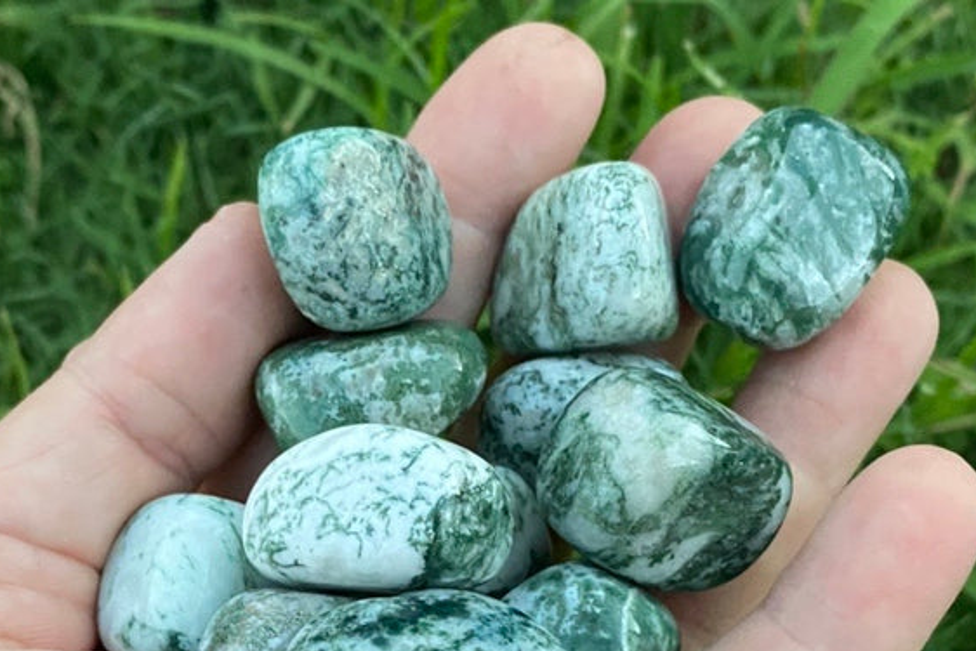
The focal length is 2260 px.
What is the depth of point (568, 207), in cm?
28.4
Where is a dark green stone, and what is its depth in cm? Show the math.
Pixel: (791, 226)
Edges: (719, 322), (862, 134)
Size in the image = sqrt((862 - 719)**2 + (322 - 134)**2) = 236 px
Real size ~ 2.9 cm
Depth = focal length * real size / size in the image = 2260 * 2.9 / 236 = 27.8 cm
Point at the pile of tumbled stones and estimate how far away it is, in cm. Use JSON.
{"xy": [468, 554], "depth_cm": 25.7}
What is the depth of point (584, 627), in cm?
26.8
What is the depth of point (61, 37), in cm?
37.1
